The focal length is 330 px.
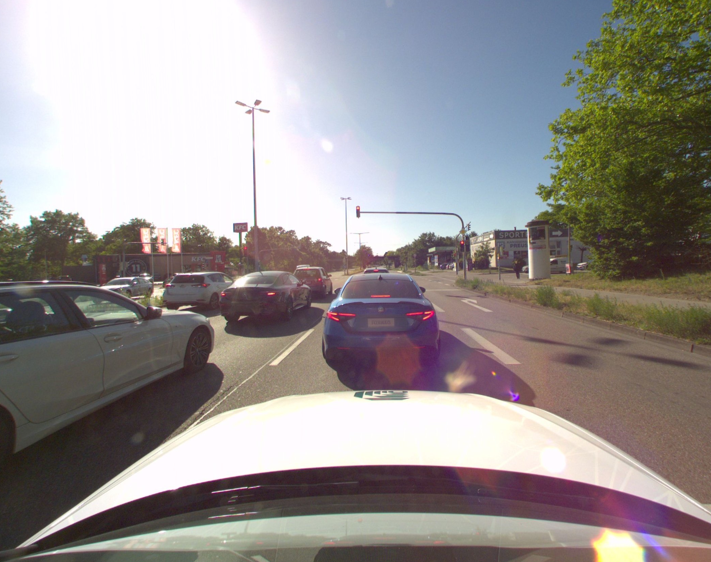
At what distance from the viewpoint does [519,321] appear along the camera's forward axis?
8773 millimetres

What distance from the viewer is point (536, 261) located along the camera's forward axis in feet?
70.4

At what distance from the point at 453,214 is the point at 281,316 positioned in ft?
60.4

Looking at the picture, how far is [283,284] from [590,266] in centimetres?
1479

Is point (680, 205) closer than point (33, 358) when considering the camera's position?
No

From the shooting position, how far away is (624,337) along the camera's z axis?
21.5 feet

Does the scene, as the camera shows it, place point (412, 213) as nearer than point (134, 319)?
No

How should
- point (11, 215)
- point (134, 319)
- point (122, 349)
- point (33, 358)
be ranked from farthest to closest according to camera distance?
point (11, 215)
point (134, 319)
point (122, 349)
point (33, 358)

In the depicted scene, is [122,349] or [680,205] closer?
[122,349]

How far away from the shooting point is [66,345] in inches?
122

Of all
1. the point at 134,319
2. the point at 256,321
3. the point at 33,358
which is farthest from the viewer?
the point at 256,321

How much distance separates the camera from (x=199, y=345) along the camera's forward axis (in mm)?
5156

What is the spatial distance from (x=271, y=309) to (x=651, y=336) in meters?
8.64

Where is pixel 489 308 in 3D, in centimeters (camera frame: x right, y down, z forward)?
(479, 95, 1147)

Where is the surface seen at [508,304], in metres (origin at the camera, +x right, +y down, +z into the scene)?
(6.05, 0.90, 12.60)

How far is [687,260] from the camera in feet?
39.2

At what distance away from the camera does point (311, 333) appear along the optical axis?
7.69 metres

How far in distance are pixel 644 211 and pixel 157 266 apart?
7951cm

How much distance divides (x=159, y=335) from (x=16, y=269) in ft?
362

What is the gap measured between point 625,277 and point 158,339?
17.4 metres

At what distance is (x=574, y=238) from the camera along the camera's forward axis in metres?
15.8

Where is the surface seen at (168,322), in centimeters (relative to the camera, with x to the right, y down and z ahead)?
(-242, 53, 450)

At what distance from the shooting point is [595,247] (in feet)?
50.1
